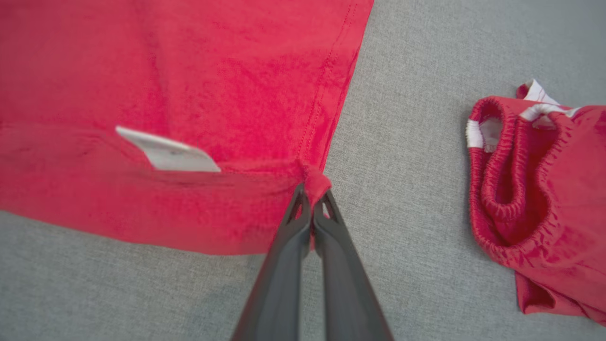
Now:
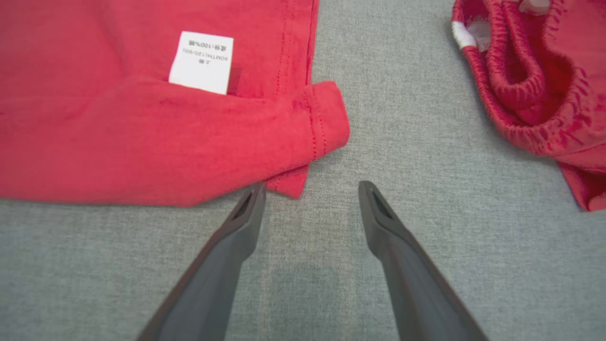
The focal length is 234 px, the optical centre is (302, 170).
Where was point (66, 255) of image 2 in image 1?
[98, 267]
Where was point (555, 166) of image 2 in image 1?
[511, 270]
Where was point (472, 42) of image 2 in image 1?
[480, 144]
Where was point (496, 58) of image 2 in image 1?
[493, 169]
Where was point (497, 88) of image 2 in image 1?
[483, 199]
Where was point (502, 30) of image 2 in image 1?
[507, 146]
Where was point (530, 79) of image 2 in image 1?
[511, 205]
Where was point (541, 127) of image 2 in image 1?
[504, 250]
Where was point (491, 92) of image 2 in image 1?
[478, 198]
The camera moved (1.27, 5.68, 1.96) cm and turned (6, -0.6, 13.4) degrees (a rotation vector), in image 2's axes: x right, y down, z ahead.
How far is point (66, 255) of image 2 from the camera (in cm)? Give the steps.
Match in image 1: (98, 267)
Lens distortion: too large to triangulate
Depth by eye ≈ 10.8 cm
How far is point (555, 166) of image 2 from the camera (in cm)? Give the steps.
Match in image 1: (511, 270)
Lens distortion: too large to triangulate
Depth by eye ≈ 14.3 cm
